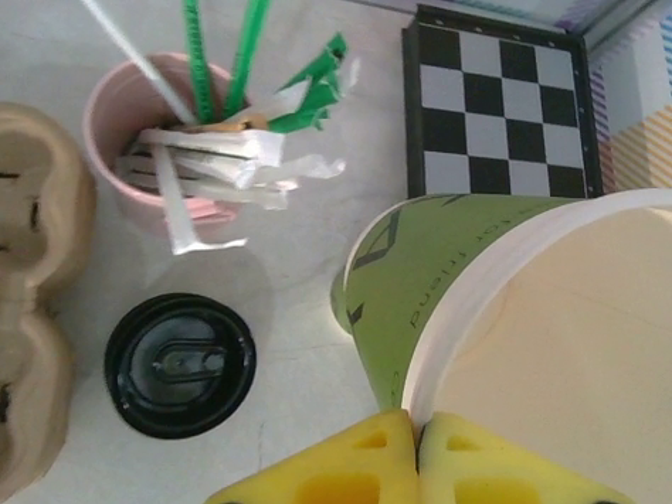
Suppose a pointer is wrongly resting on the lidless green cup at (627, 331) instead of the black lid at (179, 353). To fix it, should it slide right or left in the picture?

left

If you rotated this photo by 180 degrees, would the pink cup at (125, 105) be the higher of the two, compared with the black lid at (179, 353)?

no

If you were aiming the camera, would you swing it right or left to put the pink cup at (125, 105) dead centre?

left

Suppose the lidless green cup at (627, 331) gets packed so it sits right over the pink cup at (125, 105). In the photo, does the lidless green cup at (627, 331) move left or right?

left

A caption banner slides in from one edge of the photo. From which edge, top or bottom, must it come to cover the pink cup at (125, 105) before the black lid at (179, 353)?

top

